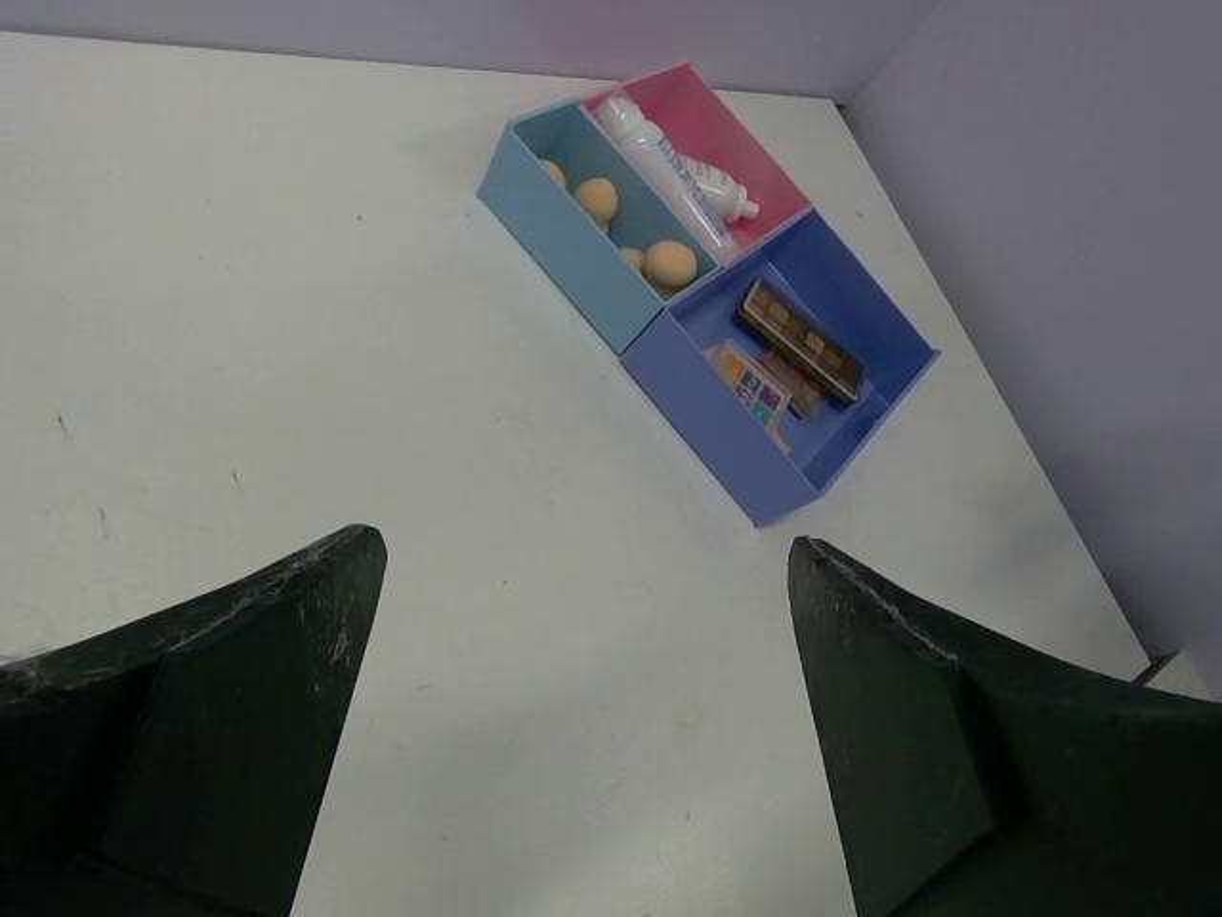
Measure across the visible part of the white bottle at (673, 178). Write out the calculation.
Real size: about 15.3 cm
Opposite edges: (606, 99), (736, 252)
Size in the image = sqrt((736 - 606)^2 + (252 - 99)^2) = 201 px
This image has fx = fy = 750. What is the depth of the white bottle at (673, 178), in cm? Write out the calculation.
Depth = focal length * real size / size in the image = 750 * 15.3 / 201 = 57.1 cm
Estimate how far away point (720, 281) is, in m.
0.588
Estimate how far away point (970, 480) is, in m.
0.710
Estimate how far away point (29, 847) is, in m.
0.064
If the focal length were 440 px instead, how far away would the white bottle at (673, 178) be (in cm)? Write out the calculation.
Depth = focal length * real size / size in the image = 440 * 15.3 / 201 = 33.5 cm
